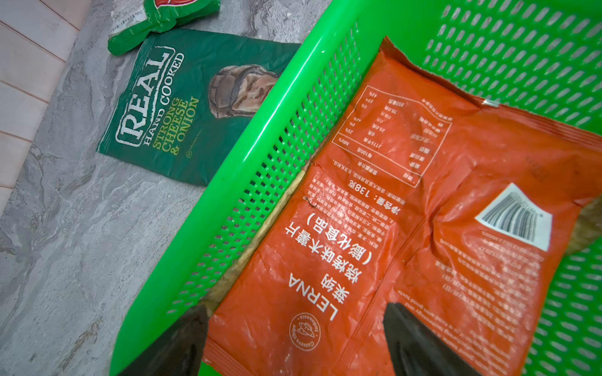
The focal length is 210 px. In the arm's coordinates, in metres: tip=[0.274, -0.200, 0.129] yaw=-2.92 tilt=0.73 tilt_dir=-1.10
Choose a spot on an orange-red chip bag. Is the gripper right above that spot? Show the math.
Orange-red chip bag: at (429, 214)
Where the gripper would land: (317, 282)
Error right in the image ≈ 0.083 m
Error up in the image ≈ 0.047 m
Image right, in the arm's axes = (cos(yaw), sin(yaw)) = (cos(-2.92), sin(-2.92)) = (-0.976, -0.220)
Image up, in the arm's axes = (-sin(yaw), cos(yaw)) = (0.220, -0.976)
Move = error right · image right + error up · image up = 0.083 · (-0.976, -0.220) + 0.047 · (0.220, -0.976) = (-0.071, -0.064) m
Goal = tip + move = (0.274, -0.200) + (-0.071, -0.064) = (0.203, -0.264) m
Length of the move = √((-0.071)² + (-0.064)²) = 0.096 m
Lined up (within 0.02 m)? 0.096 ≥ 0.02, so no
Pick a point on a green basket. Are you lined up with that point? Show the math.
Green basket: at (517, 51)
Where the gripper would land: (317, 282)
Error right in the image ≈ 0.155 m
Error up in the image ≈ 0.157 m
Image right, in the arm's axes = (cos(yaw), sin(yaw)) = (cos(-2.92), sin(-2.92)) = (-0.976, -0.220)
Image up, in the arm's axes = (-sin(yaw), cos(yaw)) = (0.220, -0.976)
Move = error right · image right + error up · image up = 0.155 · (-0.976, -0.220) + 0.157 · (0.220, -0.976) = (-0.117, -0.187) m
Goal = tip + move = (0.274, -0.200) + (-0.117, -0.187) = (0.157, -0.387) m
Length of the move = √((-0.117)² + (-0.187)²) = 0.221 m
Lined up (within 0.02 m)? 0.221 ≥ 0.02, so no
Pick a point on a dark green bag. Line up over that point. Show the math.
Dark green bag: at (203, 79)
Where the gripper would land: (317, 282)
Error right in the image ≈ -0.138 m
Error up in the image ≈ 0.217 m
Image right, in the arm's axes = (cos(yaw), sin(yaw)) = (cos(-2.92), sin(-2.92)) = (-0.976, -0.220)
Image up, in the arm's axes = (-sin(yaw), cos(yaw)) = (0.220, -0.976)
Move = error right · image right + error up · image up = -0.138 · (-0.976, -0.220) + 0.217 · (0.220, -0.976) = (0.182, -0.181) m
Goal = tip + move = (0.274, -0.200) + (0.182, -0.181) = (0.456, -0.381) m
Length of the move = √(0.182² + (-0.181)²) = 0.257 m
Lined up to begin with (within 0.02 m)? 0.257 ≥ 0.02, so no
